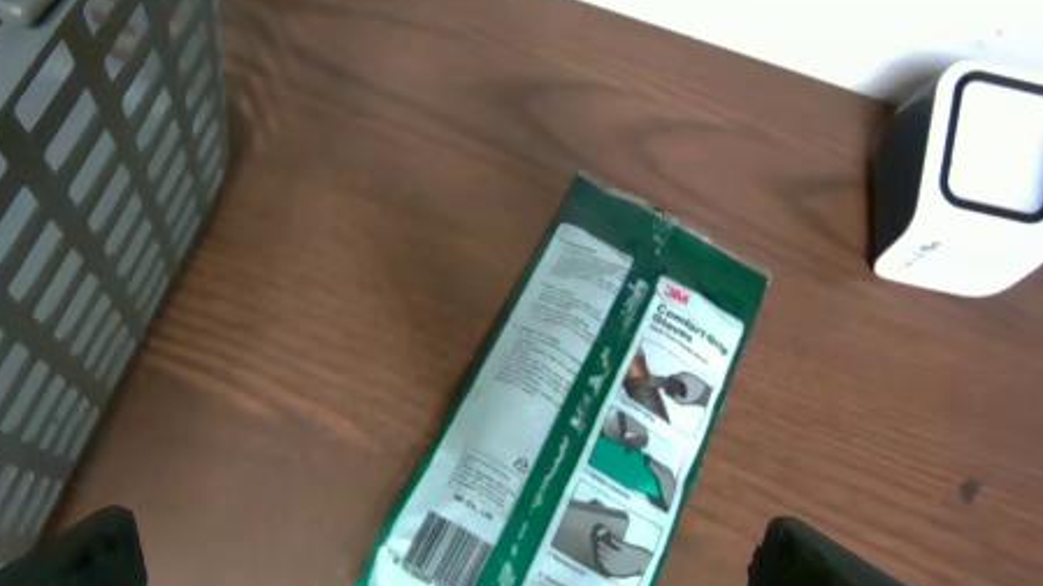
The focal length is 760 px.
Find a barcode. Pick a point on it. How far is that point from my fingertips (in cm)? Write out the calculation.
Where the fingertips would meet: pixel (446, 559), depth ≈ 9.5 cm
Barcode: pixel (444, 559), depth ≈ 36.3 cm
Ahead = object depth - fingertip depth = 36.3 - 9.5 = 26.8 cm
Right of the fingertips ≈ -0.3 cm
Down from the fingertips ≈ 9.5 cm
Straight-line distance = sqrt(ahead^2 + right^2 + down^2) = sqrt(26.8^2 + (-0.3)^2 + 9.5^2) = 28.4 cm
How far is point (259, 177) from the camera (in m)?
0.463
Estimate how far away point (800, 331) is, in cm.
46.9
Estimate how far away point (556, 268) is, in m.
0.454
